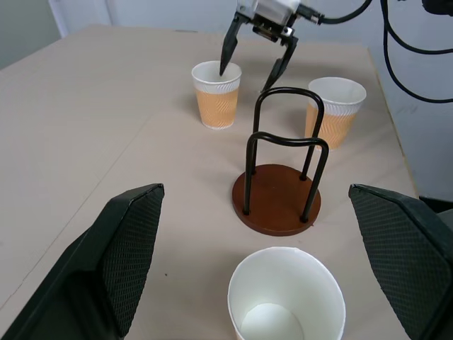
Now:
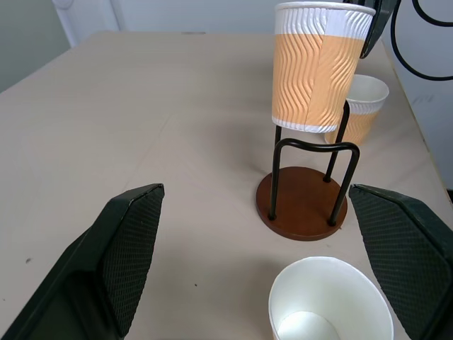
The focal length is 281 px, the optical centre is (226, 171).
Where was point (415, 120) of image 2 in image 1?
[393, 126]
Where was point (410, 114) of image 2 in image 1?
[389, 119]
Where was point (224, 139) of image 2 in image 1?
[206, 136]
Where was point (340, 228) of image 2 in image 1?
[312, 225]
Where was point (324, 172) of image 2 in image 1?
[300, 170]
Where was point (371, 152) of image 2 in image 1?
[349, 154]
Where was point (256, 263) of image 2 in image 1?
[227, 256]
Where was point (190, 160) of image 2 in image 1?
[171, 154]
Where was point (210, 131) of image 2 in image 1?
[193, 127]
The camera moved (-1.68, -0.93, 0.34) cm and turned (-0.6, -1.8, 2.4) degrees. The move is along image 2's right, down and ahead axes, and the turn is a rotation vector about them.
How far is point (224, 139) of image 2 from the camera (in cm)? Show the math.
Match in image 1: (206, 136)
Lens distortion: small
With the camera's turn undone = (206, 136) rotated by (0.6, 1.8, -2.4) degrees = (213, 134)
Shift in x = 213 − 224 = -11 px
Pixels from centre = 213 − 226 = -13 px
Depth = (focal length × move right − pixels from centre × move ahead) / shift = (281 × (-1.68) − (-13) × 0.34) / (-11) = (-472.08 − (-4.42)) / (-11) = -467.66 / (-11) = 42.5 cm
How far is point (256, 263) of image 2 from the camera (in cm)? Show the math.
Match in image 1: (227, 256)
Lens distortion: small
With the camera's turn undone = (227, 256) rotated by (0.6, 1.8, -2.4) degrees = (239, 253)
Shift in x = 239 − 256 = -17 px
Pixels from centre = 239 − 226 = 13 px
Depth = (focal length × move right − pixels from centre × move ahead) / shift = (281 × (-1.68) − 13 × 0.34) / (-17) = (-472.08 − 4.42) / (-17) = -476.5 / (-17) = 28.0 cm
